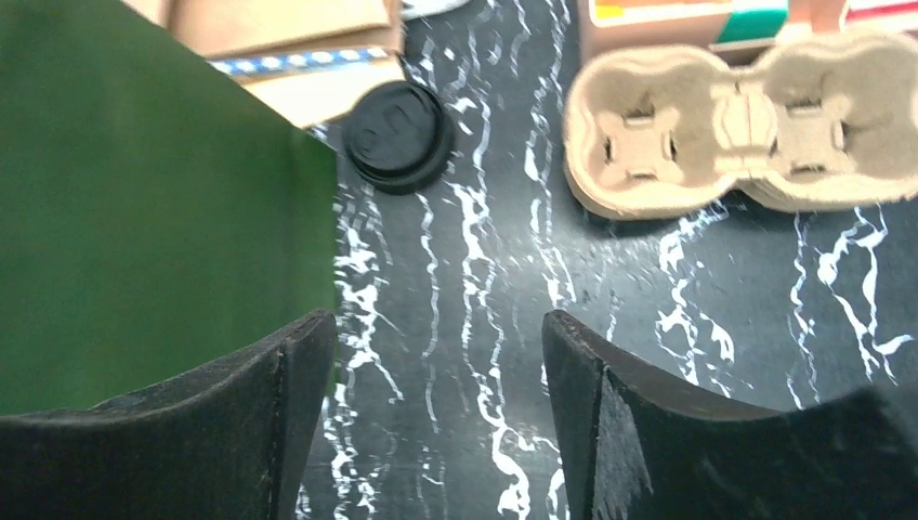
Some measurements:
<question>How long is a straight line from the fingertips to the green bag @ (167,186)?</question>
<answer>About 147 millimeters.</answer>
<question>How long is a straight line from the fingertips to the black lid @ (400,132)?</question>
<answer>About 247 millimeters.</answer>
